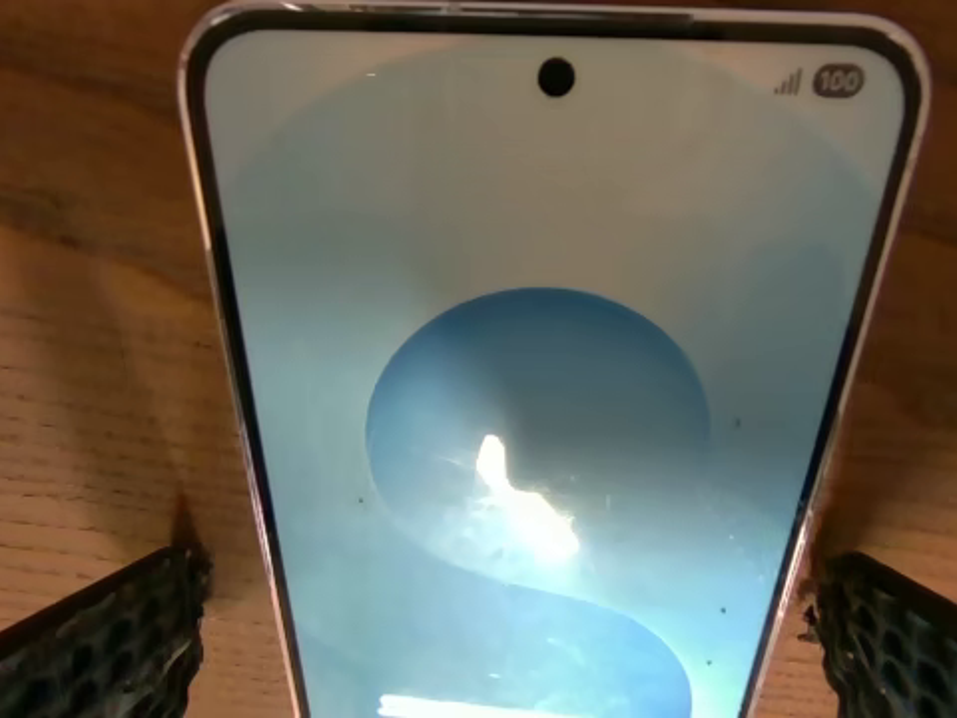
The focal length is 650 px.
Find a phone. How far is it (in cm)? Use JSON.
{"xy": [553, 202], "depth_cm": 6.7}
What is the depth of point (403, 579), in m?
0.086
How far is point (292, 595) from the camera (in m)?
0.088
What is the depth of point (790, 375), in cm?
7.6
